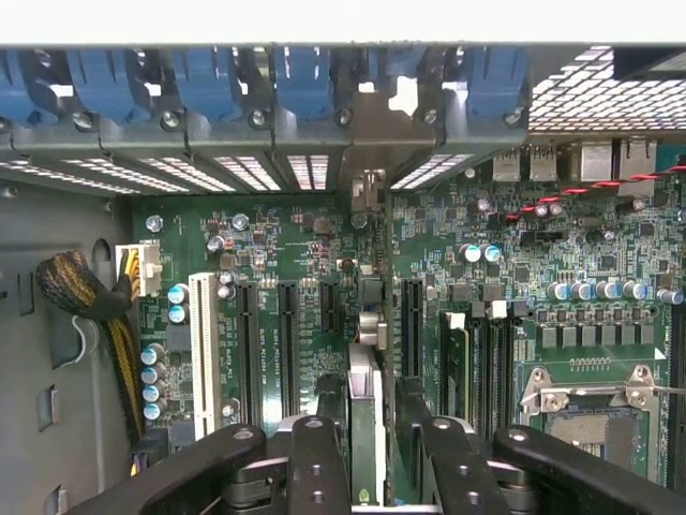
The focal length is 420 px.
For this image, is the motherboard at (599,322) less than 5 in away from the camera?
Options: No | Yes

No

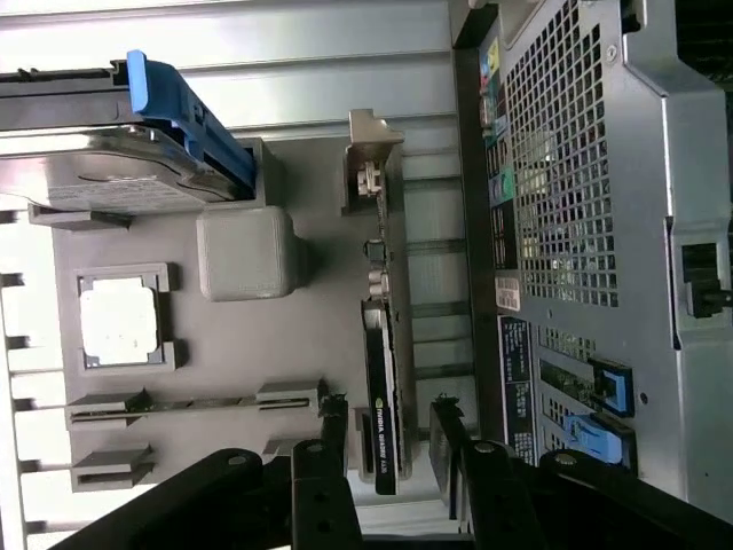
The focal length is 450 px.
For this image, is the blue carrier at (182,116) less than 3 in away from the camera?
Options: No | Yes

No

